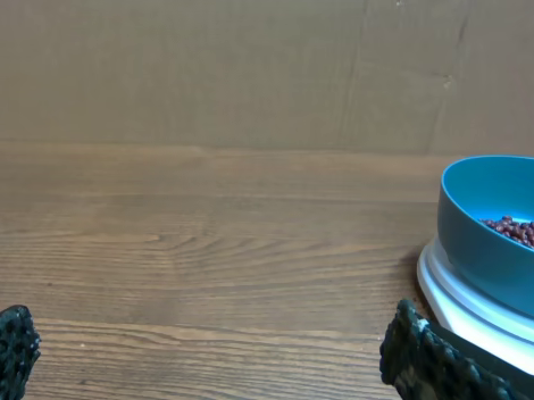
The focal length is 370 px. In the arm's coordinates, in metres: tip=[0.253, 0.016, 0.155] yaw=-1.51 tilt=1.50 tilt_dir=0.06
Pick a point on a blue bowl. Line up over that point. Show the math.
Blue bowl: at (494, 185)
Where the gripper would land: below the picture
Error right in the picture ≈ 0.267 m
Error up in the picture ≈ 0.242 m
Picture right, in the arm's axes = (cos(yaw), sin(yaw)) = (cos(-1.51), sin(-1.51)) = (0.061, -0.998)
Picture up, in the arm's axes = (-sin(yaw), cos(yaw)) = (0.998, 0.061)
Move = error right * picture right + error up * picture up = 0.267 * (0.061, -0.998) + 0.242 * (0.998, 0.061) = (0.258, -0.252) m
Target = tip + move = (0.253, 0.016) + (0.258, -0.252) = (0.511, -0.236) m
Length of the move = sqrt(0.258^2 + (-0.252)^2) = 0.361 m
Lined up to begin with (within 0.02 m)? 0.361 >= 0.02, so no
